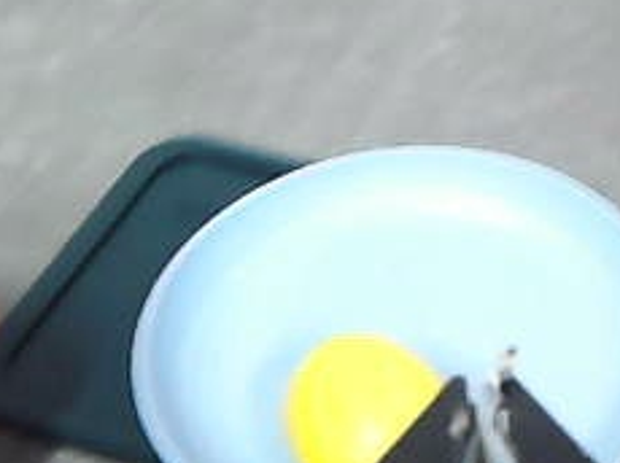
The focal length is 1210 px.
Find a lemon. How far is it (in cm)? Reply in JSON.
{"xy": [357, 394], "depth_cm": 39.4}
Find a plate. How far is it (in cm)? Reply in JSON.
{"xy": [456, 251], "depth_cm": 50.6}
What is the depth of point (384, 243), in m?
0.506
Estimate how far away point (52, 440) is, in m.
0.450
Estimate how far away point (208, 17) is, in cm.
64.9
